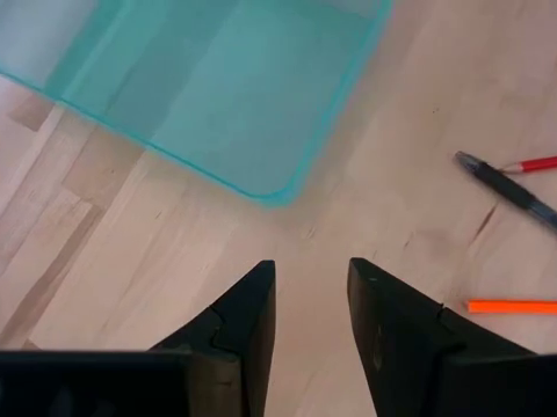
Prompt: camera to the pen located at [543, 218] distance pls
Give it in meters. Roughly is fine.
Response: Around 0.24m

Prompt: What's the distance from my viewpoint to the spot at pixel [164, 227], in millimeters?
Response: Around 273mm

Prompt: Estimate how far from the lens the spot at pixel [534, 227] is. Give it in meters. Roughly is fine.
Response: Around 0.24m

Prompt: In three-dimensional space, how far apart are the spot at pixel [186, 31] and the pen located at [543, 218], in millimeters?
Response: Around 294mm

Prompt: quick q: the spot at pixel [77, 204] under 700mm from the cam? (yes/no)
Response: Yes

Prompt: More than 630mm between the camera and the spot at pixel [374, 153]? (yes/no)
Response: No

